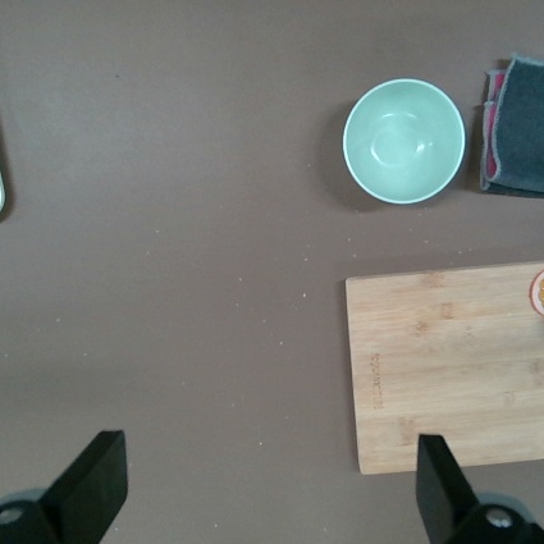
Input: What 3D move, in the hand's own frame, puts the fingertips on the green bowl at x=403, y=136? A rough figure will do.
Output: 113 mm to the right / 153 mm up / 372 mm forward
Input: To center the gripper on the wooden cutting board at x=457, y=360, go left or right?
Output: right
Input: How far should I advance the hand so its fingertips are level with the wooden cutting board at x=457, y=360? A rough figure will do.
Output: ~385 mm
